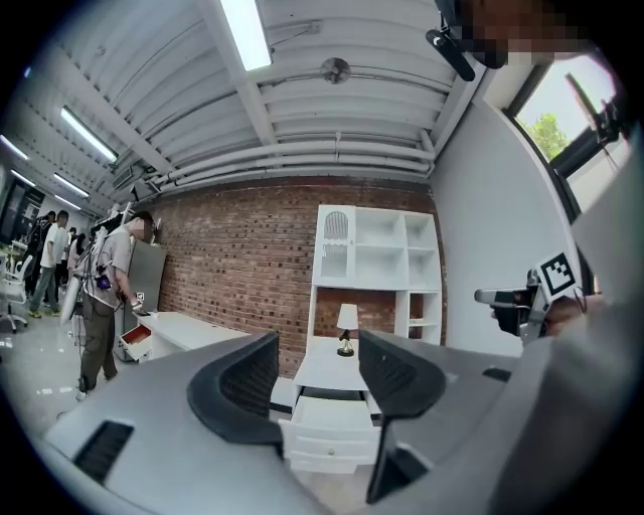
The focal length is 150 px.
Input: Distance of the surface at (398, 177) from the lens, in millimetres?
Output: 1614 millimetres or so.
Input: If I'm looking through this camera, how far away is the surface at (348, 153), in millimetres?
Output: That's 1414 millimetres.
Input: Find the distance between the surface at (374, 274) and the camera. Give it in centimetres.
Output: Close to 130.1 centimetres.
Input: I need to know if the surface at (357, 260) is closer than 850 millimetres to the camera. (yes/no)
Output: no
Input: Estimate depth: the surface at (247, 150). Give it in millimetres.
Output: It's 1341 millimetres away.
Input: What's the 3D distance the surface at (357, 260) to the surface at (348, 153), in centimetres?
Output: 112.1 centimetres or so.
